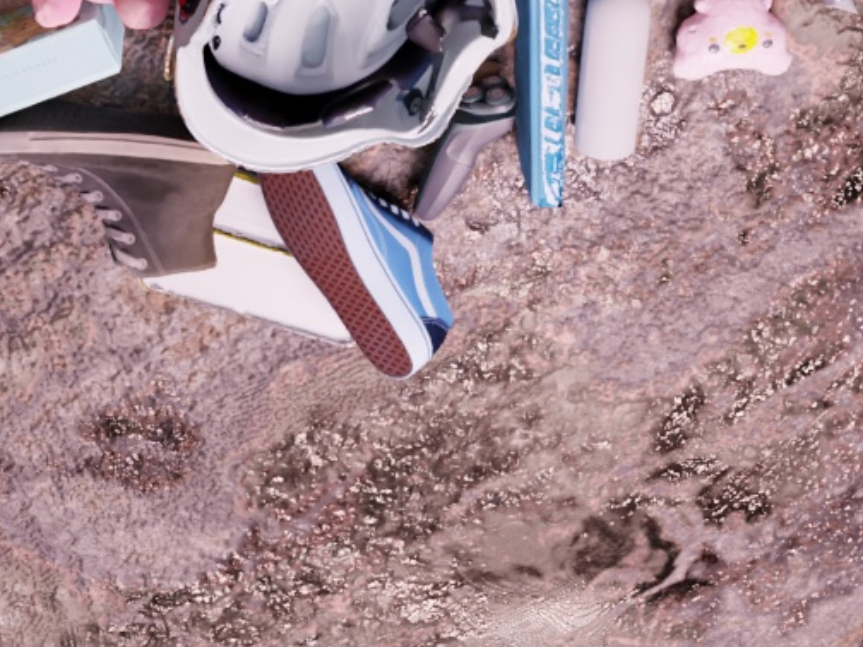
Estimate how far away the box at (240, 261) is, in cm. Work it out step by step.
Edges: (144, 279), (351, 340)
Actual size ≈ 18.5 cm
Size in pixels = √((351 − 144)² + (340 − 279)²) = 216 px
Focal length ≈ 1570 px
Distance = focal length × actual size / size in pixels = 1570 × 18.5 / 216 = 134.5 cm
